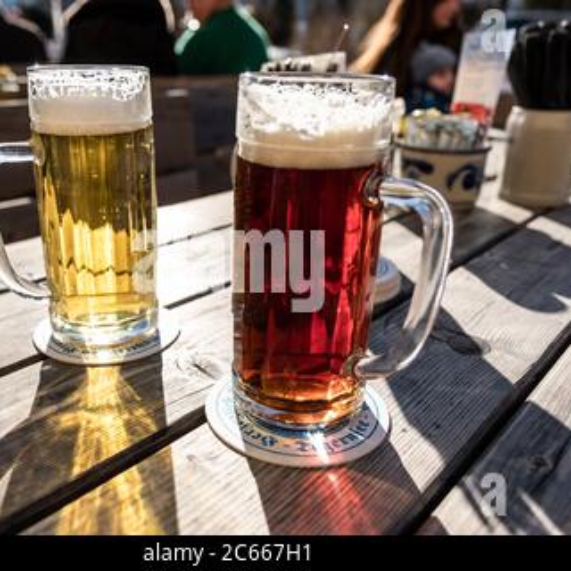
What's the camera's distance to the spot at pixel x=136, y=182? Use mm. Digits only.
672
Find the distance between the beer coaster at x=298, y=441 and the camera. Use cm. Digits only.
57.2
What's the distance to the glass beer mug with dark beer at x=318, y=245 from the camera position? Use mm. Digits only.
555
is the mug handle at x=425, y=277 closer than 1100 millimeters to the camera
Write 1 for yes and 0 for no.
1
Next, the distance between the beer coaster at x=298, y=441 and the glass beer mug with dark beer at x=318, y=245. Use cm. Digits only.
11.7
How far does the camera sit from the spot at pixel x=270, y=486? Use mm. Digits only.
539
